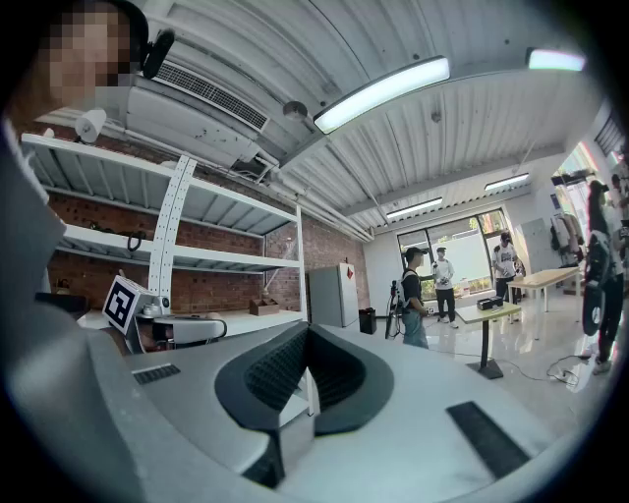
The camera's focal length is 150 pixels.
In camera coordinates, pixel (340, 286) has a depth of 1.86 meters.
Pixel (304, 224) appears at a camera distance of 2.48 meters.
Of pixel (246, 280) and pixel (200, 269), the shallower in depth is pixel (200, 269).
